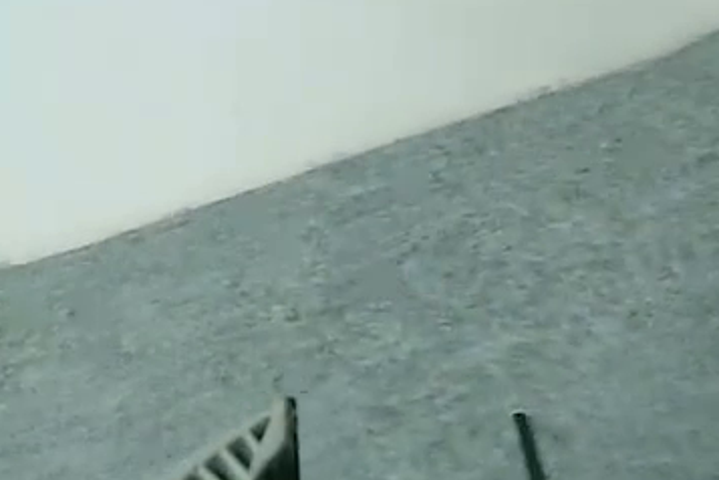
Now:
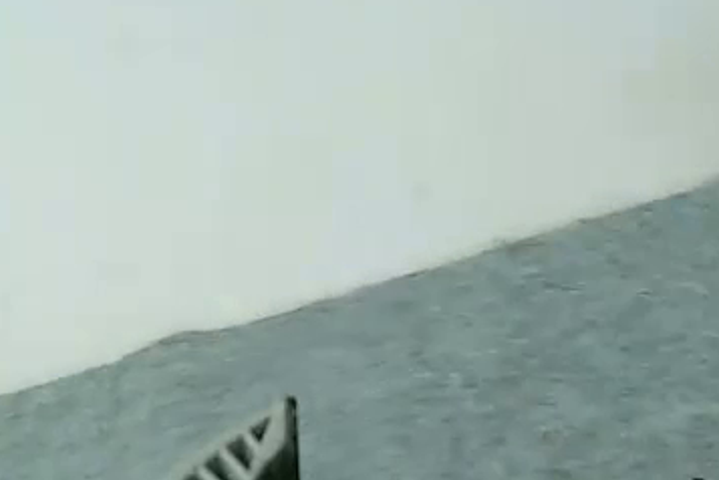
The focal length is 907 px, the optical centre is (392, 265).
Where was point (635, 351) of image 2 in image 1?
[459, 278]
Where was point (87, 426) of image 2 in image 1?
out of view
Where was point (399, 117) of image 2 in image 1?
[208, 30]
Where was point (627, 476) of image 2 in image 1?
[449, 411]
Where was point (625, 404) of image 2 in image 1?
[448, 334]
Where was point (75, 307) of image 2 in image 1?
out of view
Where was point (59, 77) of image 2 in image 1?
out of view
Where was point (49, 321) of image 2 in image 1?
out of view
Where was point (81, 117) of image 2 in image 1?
out of view
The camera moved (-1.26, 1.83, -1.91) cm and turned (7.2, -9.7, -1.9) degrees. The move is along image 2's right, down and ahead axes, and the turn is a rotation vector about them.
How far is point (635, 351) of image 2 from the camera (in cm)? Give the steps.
Match in image 1: (459, 278)
Lens distortion: small
With the camera's turn undone = (459, 278) rotated by (-7.2, 9.7, 1.9) degrees = (616, 400)
Parallax in y = 400 - 351 = 49 px
Pixels from centre = 400 - 265 = 135 px
Depth = (focal length * move down - pixels from centre * move ahead) / parallax = (907 * 1.83 - 135 * (-1.91)) / 49 = (1659.81 - (-257.85)) / 49 = 1917.66 / 49 = 39.1 cm
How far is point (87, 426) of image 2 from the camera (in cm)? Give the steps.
Match in image 1: out of view, so can't triangulate
Depth by eye ≈ 45.2 cm
